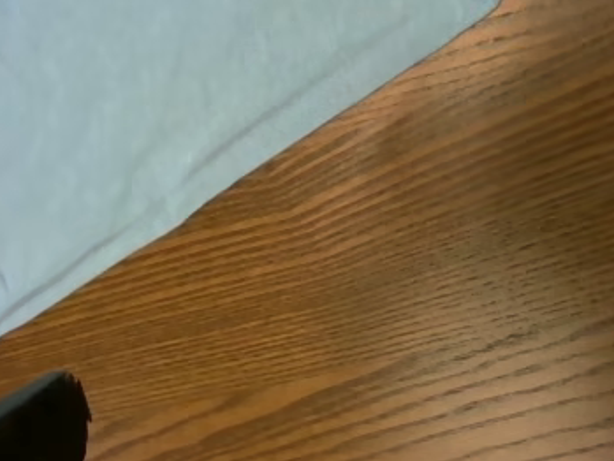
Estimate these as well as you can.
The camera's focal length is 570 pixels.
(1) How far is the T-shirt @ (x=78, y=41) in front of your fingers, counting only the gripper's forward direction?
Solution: approx. 15.9 cm
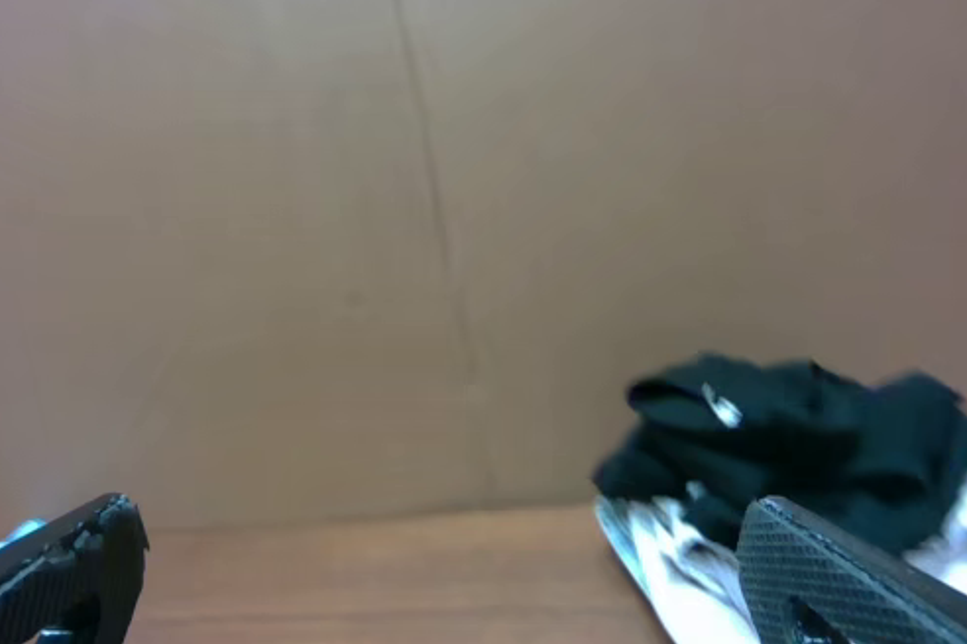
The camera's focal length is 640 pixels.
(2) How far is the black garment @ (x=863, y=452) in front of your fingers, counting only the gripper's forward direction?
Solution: approx. 24.6 cm
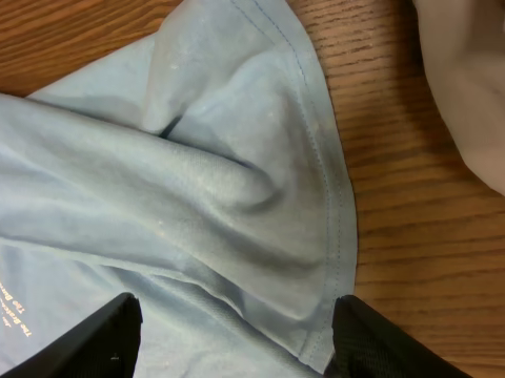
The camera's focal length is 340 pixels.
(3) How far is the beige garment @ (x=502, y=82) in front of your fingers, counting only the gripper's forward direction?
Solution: approx. 3.5 cm
